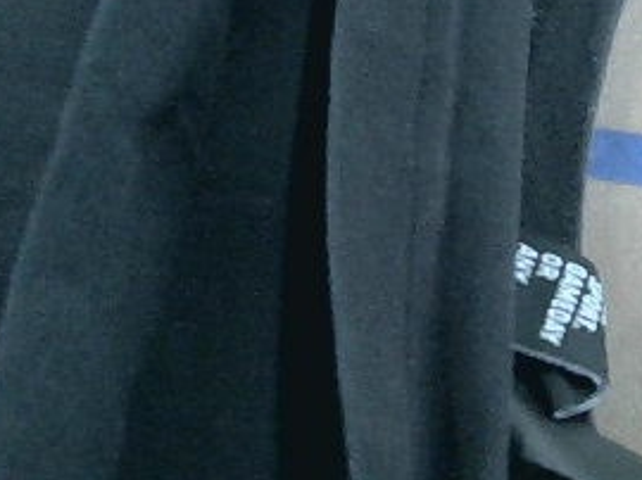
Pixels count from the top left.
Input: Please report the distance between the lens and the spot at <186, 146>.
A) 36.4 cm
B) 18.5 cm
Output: B) 18.5 cm
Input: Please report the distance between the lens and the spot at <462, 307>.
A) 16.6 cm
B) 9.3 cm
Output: A) 16.6 cm
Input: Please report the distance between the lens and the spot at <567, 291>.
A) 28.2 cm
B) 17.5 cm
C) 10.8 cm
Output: B) 17.5 cm
